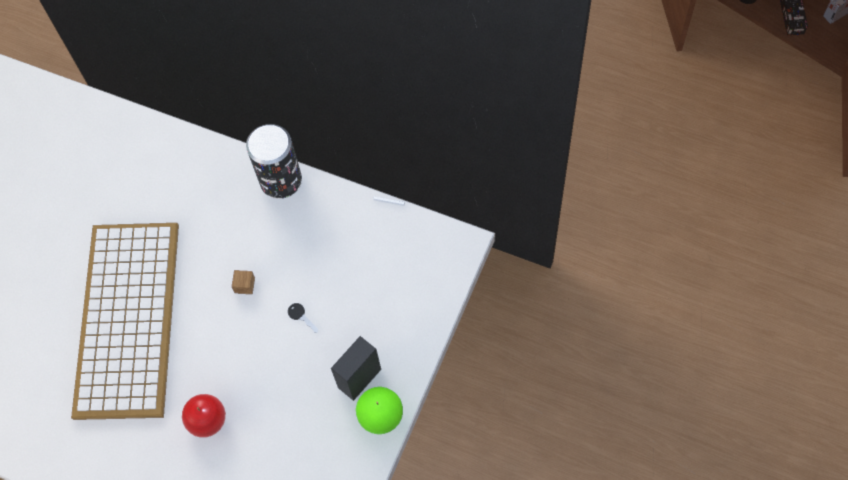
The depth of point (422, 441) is 2.58 m.
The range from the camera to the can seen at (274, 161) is 1.70 m.
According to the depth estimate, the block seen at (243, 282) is 1.72 m from the camera.
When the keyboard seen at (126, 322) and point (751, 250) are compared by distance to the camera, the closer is the keyboard seen at (126, 322).
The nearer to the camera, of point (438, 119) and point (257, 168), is point (257, 168).
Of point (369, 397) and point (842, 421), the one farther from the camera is point (842, 421).
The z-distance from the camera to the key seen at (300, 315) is 1.72 m.
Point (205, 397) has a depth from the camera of 1.63 m.
